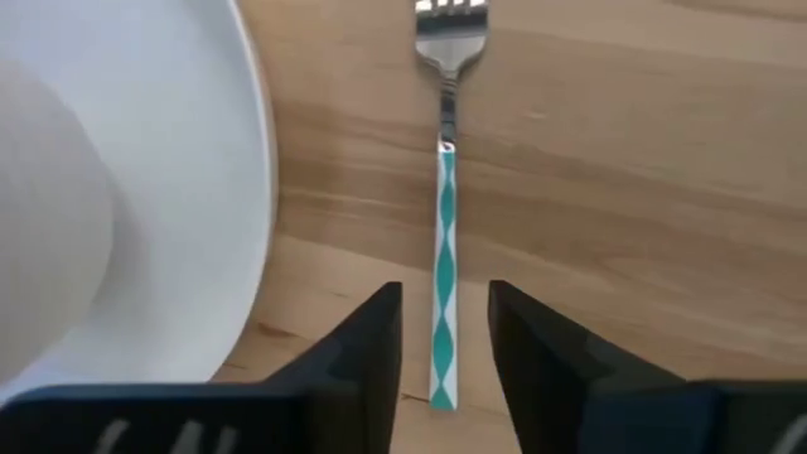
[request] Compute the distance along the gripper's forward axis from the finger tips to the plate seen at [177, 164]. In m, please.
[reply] 0.083
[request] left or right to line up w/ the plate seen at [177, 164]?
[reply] left
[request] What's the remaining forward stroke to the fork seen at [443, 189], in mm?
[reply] 51
